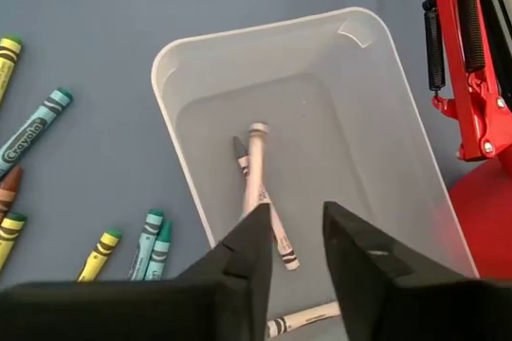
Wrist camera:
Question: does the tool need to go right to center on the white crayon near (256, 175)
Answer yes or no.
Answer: No

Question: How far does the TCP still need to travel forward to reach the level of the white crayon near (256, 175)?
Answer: 8.7 cm

